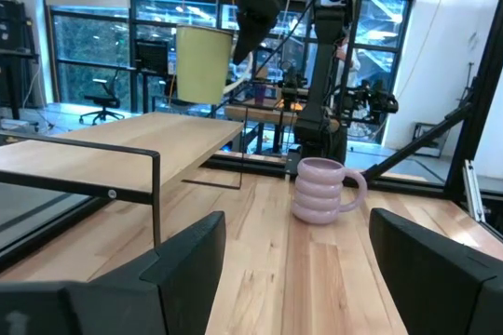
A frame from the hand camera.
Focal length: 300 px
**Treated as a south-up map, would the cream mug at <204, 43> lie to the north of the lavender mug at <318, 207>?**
No.

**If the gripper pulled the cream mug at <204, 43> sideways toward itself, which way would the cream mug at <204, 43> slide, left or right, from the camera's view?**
Right.

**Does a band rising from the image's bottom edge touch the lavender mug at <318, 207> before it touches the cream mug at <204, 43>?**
Yes.

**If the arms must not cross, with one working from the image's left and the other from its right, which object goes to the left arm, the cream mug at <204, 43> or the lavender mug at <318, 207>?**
The cream mug.

